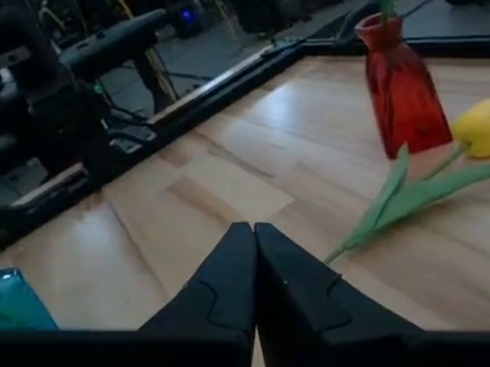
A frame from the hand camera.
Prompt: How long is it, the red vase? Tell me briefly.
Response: I make the red vase about 105 millimetres.

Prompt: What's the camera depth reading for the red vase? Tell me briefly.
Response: It's about 347 millimetres away.

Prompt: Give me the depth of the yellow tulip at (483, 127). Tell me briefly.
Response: Maybe 309 millimetres.

